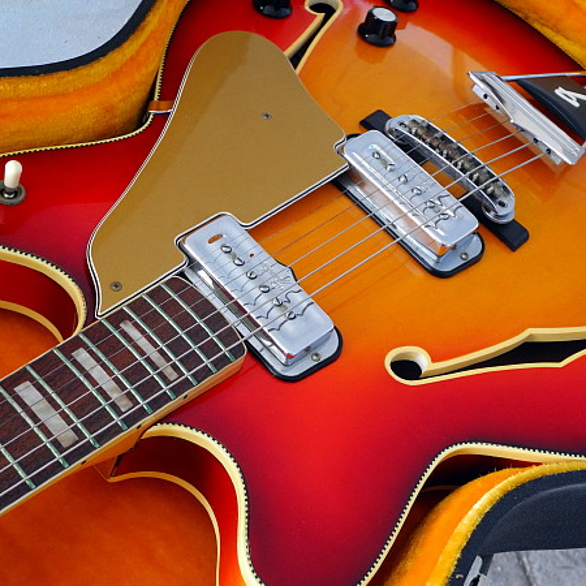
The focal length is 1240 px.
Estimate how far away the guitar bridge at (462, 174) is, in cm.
69.2
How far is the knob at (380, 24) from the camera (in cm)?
76.9
